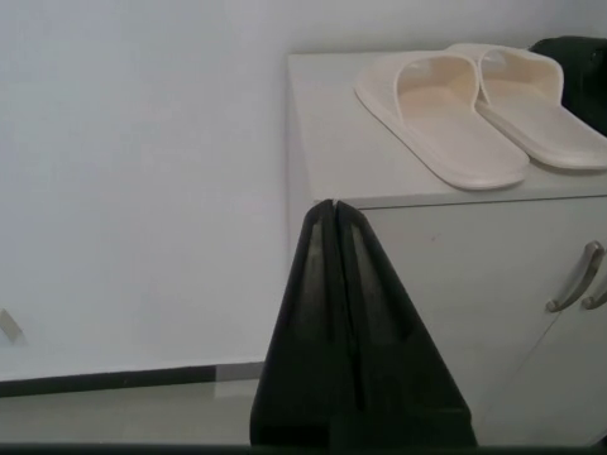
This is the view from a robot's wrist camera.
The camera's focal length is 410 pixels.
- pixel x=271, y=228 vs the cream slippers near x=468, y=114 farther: pixel x=271, y=228
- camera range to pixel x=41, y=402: 92.4 cm
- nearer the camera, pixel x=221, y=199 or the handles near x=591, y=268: the handles near x=591, y=268
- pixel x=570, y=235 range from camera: 35.9 cm
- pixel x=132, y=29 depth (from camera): 48.9 cm
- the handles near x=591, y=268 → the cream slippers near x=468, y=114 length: 17.9 cm
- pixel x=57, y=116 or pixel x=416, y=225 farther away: pixel x=57, y=116
